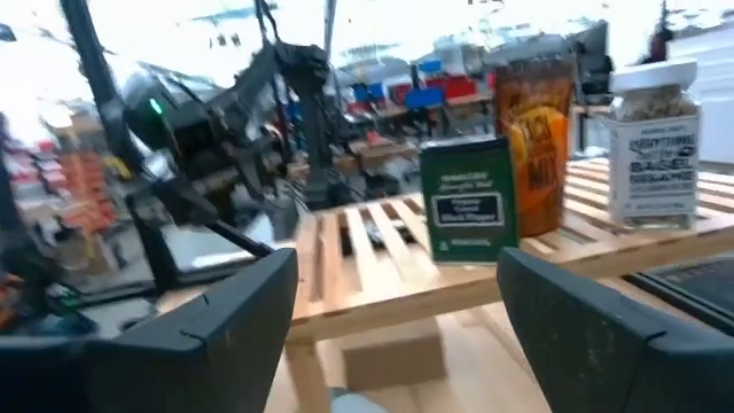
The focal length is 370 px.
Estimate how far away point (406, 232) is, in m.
0.34
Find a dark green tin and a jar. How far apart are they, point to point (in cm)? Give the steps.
Dark green tin: pixel (467, 178), depth ≈ 23.5 cm
Jar: pixel (656, 119), depth ≈ 23.4 cm
Difference across the image ≈ 12.6 cm
Depth difference = 23.5 − 23.4 = 0.1 cm
Straight-line distance = √(difference across the image² + depth difference²) = √(12.6² + 0.1²) = 12.6 cm
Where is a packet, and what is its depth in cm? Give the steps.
Location: (533, 86)
Edge pixels: (533, 60), (533, 235)
Apparent size = 235 − 60 = 175 px
Actual size ≈ 12.5 cm
Depth = focal length × actual size ÷ apparent size = 370 × 12.5 ÷ 175 = 26.4 cm
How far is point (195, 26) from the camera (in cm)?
384.8
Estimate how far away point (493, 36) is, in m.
4.02
